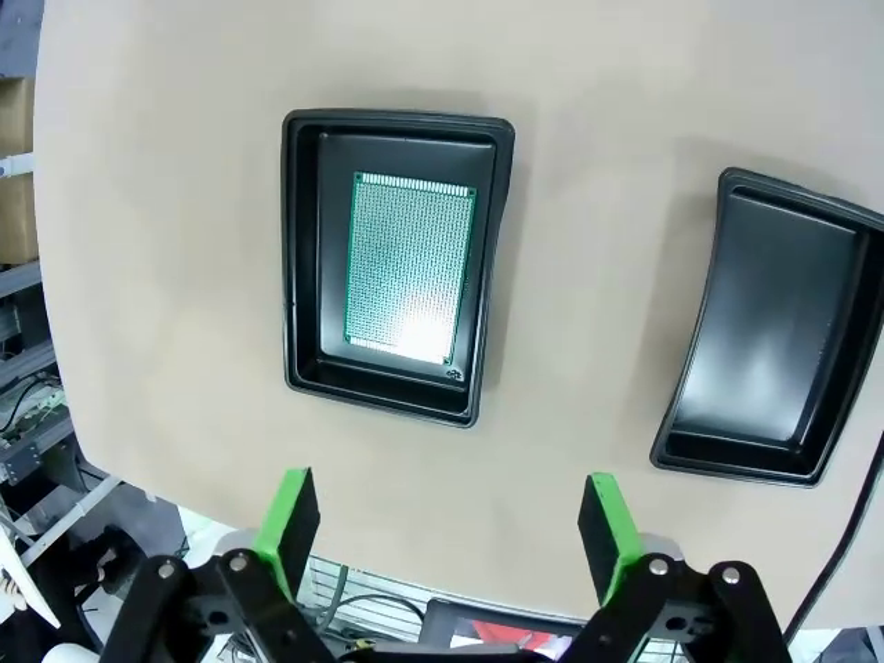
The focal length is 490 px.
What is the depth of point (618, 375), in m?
0.311
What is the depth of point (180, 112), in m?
0.313
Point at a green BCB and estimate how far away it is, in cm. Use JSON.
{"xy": [409, 267], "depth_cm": 31.8}
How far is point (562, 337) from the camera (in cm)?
31.1
